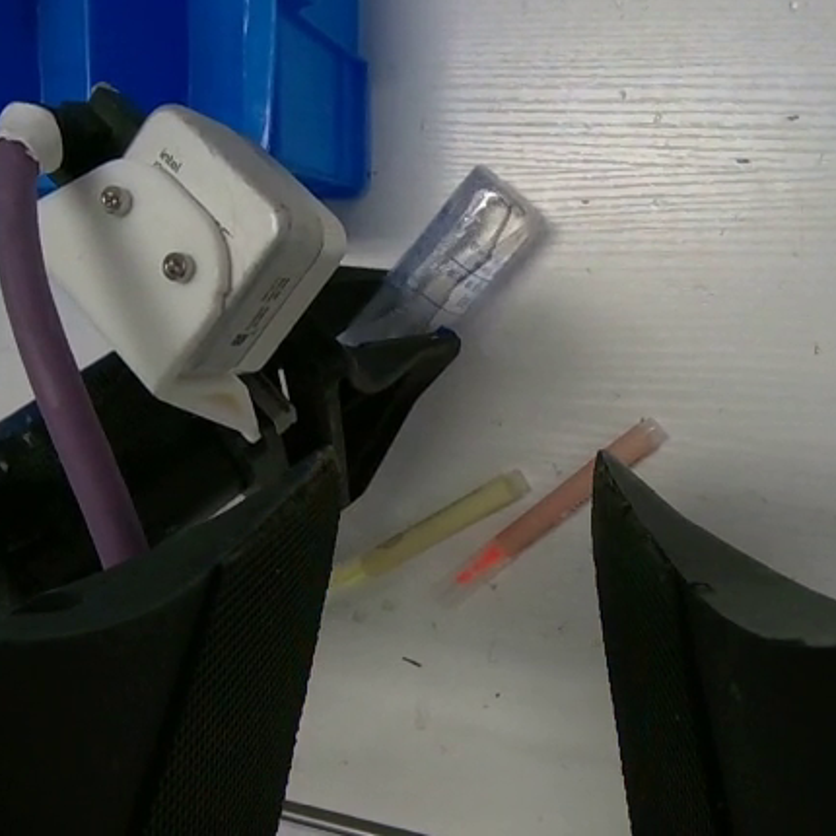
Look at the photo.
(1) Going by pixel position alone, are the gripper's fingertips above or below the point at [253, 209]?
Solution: below
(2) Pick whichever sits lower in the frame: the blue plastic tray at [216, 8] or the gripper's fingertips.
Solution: the gripper's fingertips
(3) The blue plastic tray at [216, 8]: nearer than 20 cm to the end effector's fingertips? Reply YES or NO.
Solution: NO
